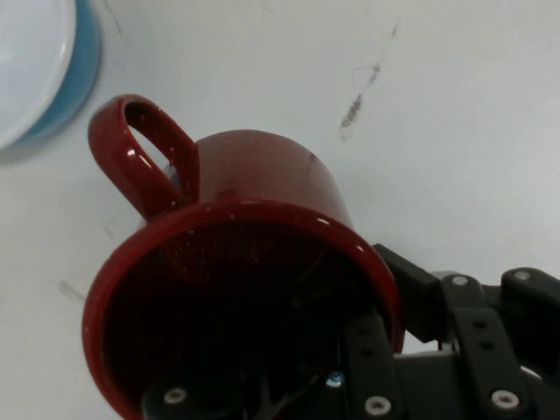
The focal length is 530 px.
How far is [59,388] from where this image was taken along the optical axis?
14.43 inches

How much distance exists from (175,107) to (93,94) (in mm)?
54

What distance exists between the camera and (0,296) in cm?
36.5

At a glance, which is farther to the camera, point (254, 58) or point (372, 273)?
point (254, 58)

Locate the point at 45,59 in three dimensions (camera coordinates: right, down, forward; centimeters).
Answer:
(-14.4, -9.2, 32.8)

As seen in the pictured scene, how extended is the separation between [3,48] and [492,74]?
0.296 meters

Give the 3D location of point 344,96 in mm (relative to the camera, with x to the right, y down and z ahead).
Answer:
(38, -68, 319)

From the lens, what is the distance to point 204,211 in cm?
13.4

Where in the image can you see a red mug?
[255,263]

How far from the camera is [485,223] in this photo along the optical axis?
0.311 metres

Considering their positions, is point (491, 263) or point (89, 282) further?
point (89, 282)

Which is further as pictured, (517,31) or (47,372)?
(47,372)

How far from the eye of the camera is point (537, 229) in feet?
1.002

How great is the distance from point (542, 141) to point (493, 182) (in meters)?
0.034

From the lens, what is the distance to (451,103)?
1.012 feet

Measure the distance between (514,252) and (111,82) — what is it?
26.7 cm

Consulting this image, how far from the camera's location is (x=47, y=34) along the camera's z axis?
327mm

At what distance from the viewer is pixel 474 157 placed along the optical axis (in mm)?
309
